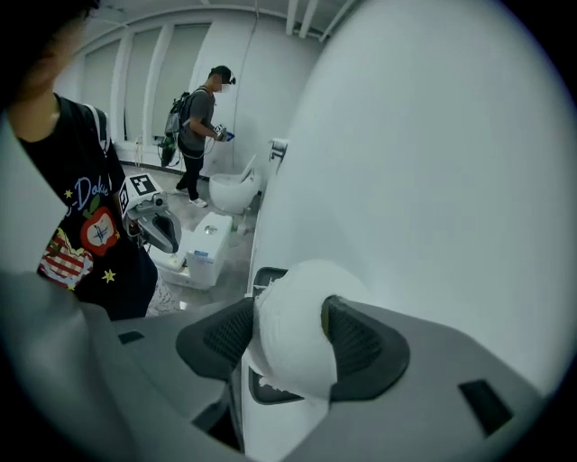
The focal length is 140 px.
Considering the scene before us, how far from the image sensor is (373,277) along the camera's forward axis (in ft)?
0.418

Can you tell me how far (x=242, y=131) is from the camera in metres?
1.565

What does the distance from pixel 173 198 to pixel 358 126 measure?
8.225 ft

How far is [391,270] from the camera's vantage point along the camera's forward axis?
0.110 meters

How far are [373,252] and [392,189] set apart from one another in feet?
0.242

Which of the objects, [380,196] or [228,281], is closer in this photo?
[380,196]

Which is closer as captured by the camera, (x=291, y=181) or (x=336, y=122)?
(x=336, y=122)

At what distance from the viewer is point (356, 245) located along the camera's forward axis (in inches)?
6.39

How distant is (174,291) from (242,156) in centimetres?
189.9

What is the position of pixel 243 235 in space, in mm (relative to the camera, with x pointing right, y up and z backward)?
(-565, -61, -1632)

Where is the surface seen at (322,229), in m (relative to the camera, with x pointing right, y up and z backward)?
(0.061, 0.001, -0.250)

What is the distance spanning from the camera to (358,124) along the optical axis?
0.200 meters

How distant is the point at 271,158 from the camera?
974 millimetres

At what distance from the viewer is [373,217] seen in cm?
14.6

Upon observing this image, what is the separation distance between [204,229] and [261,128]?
160.4cm

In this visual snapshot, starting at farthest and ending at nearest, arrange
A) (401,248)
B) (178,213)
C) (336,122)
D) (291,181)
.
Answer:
(178,213) → (291,181) → (336,122) → (401,248)

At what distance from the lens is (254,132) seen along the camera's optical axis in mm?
1584

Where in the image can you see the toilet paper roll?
[288,344]
